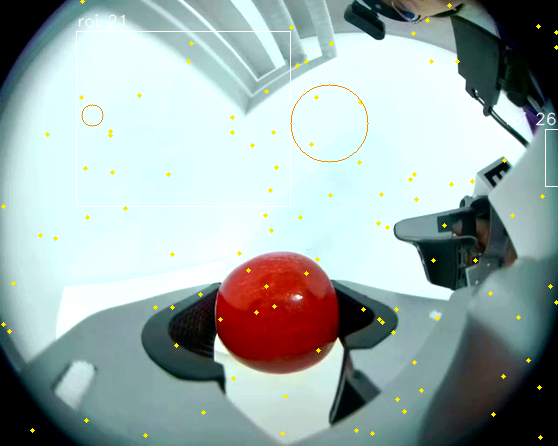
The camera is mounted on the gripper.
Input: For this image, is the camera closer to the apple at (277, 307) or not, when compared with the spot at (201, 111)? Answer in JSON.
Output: {"value": true}
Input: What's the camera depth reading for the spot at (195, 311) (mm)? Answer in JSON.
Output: {"value_mm": 61}
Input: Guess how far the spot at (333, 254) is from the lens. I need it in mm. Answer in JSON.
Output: {"value_mm": 417}
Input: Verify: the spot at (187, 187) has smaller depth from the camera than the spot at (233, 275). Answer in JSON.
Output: {"value": false}
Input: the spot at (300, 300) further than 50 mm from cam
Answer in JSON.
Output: {"value": true}
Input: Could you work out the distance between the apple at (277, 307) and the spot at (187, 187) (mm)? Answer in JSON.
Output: {"value_mm": 543}
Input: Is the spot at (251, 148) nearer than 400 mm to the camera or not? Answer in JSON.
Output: {"value": false}
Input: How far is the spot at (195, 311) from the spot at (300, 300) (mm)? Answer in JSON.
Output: {"value_mm": 62}
